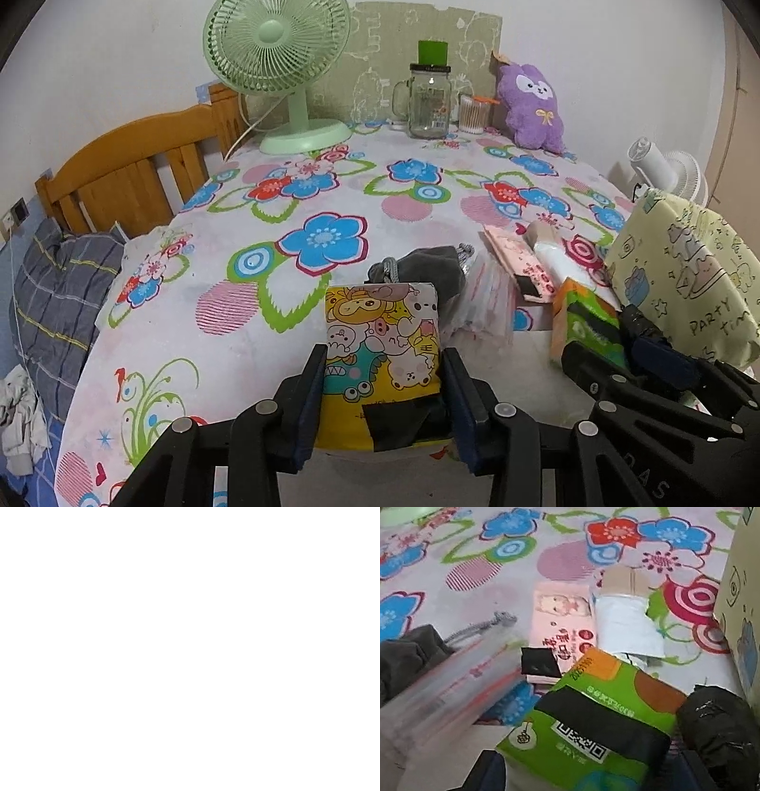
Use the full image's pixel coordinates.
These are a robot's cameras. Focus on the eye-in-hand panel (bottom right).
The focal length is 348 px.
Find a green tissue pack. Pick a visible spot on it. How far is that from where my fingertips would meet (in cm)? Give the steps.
Where the fingertips would meet: at (590, 765), depth ≈ 12.9 cm
Green tissue pack: at (591, 729), depth ≈ 13.1 cm
Forward = object depth − fingertip depth = 13.1 − 12.9 = 0.2 cm
Right of the fingertips ≈ 0.0 cm
Down from the fingertips ≈ -1.4 cm
Straight-line distance = √(forward² + right² + down²) = √(0.2² + 0.0² + (-1.4)²) = 1.4 cm
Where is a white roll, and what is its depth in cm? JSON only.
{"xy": [625, 617], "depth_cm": 20.4}
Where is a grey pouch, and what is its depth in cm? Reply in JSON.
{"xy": [405, 656], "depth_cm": 16.1}
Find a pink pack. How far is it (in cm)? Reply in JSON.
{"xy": [563, 622], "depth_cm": 20.8}
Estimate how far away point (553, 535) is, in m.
0.32
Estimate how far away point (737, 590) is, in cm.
15.7
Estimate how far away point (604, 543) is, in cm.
29.3
